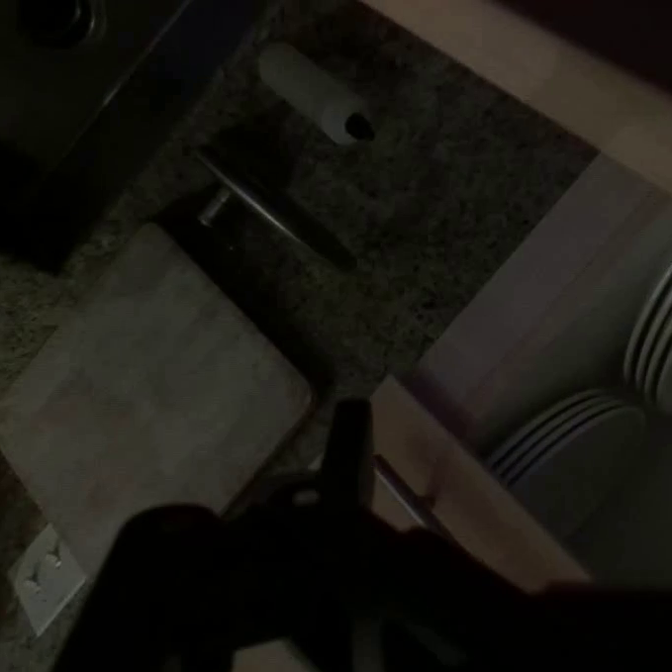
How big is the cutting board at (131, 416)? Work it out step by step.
True size ≈ 37.6 cm
Edge pixels: (40, 506), (239, 312)
Size in the image = sqrt((239 - 40)^2 + (506 - 312)^2) = 278 px
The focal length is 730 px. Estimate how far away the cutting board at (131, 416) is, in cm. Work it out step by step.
Distance from the camera = focal length * true size / size in the image = 730 * 37.6 / 278 = 98.7 cm
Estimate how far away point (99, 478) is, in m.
0.93
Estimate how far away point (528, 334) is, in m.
0.48
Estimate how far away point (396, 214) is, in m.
0.91
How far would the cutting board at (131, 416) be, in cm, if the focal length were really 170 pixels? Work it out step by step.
Distance from the camera = focal length * true size / size in the image = 170 * 37.6 / 278 = 23.0 cm
